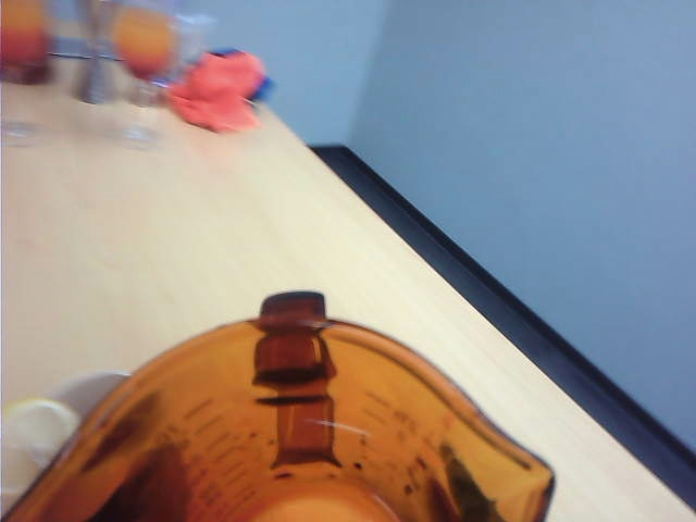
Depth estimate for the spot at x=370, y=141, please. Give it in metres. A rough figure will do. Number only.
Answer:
2.46
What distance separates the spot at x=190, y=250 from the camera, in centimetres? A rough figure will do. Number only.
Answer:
58
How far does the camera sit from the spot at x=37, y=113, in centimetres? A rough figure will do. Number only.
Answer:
74
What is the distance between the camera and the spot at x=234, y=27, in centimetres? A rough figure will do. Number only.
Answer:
193
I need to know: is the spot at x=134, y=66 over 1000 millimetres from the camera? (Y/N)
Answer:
N
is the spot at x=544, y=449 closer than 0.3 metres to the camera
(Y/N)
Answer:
N
